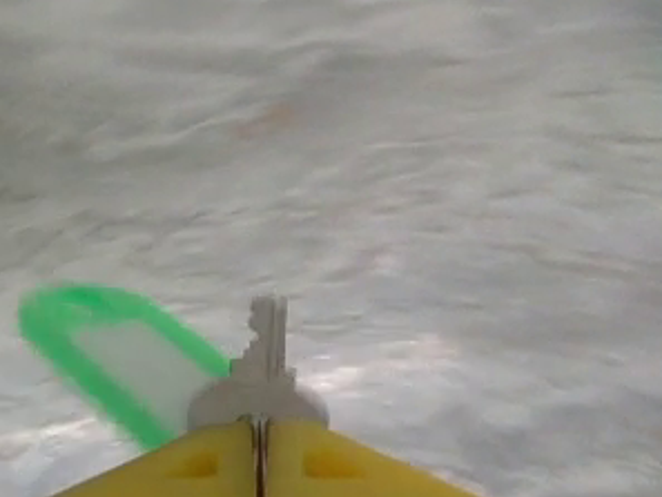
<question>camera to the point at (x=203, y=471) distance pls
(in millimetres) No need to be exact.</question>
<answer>82</answer>
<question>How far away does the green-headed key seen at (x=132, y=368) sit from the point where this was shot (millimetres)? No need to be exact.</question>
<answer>163</answer>
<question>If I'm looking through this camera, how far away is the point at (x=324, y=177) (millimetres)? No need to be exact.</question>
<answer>170</answer>
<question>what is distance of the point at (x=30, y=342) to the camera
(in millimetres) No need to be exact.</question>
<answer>155</answer>
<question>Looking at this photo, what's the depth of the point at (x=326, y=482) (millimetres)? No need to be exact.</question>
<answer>79</answer>
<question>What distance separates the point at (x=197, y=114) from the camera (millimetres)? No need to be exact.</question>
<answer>158</answer>
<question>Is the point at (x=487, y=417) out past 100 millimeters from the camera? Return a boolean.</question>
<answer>True</answer>
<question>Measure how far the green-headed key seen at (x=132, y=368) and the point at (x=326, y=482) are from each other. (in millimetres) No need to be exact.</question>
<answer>91</answer>
